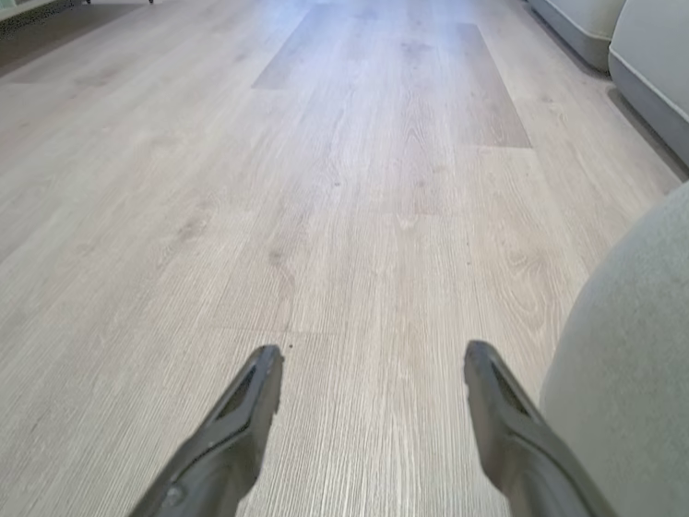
Check whether the distance from the camera to the surface at (286, 139) is below 0.5 metres. Return a boolean.
Answer:
False
Say how far the surface at (561, 195) is from the surface at (326, 68). I need it in metres. Round it.
Answer:
0.91 metres
Which is farther from the spot the photo was taken from, the surface at (326, 68) or the surface at (439, 18)?
Answer:
The surface at (439, 18)
Find which of the surface at (561, 195) and the surface at (532, 351) lies farther from the camera.
Answer:
The surface at (561, 195)
Along the viewing direction, how far away is the surface at (155, 119)? I need it in metres. Round it.
Answer:
1.17 metres
